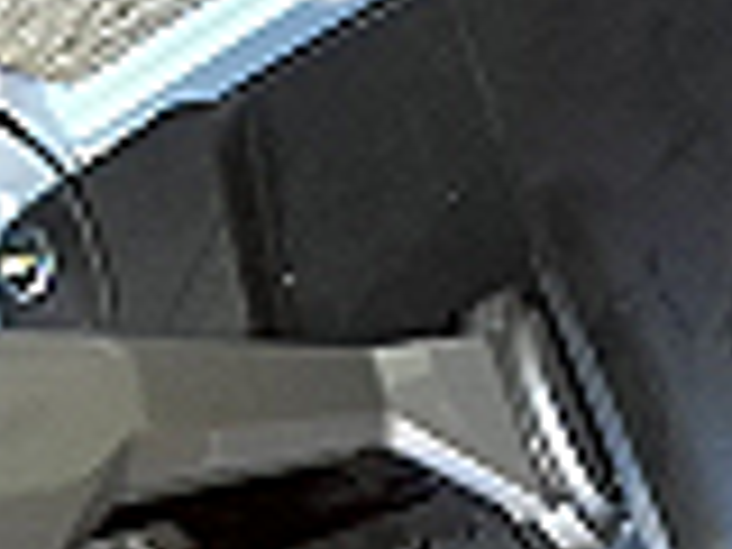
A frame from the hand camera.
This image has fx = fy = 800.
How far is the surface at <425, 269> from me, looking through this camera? 0.488 m
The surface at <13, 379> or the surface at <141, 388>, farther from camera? The surface at <141, 388>
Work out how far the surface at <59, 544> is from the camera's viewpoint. 0.137 m
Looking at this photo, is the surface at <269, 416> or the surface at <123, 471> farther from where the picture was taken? The surface at <269, 416>
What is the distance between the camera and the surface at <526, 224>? 0.454 m
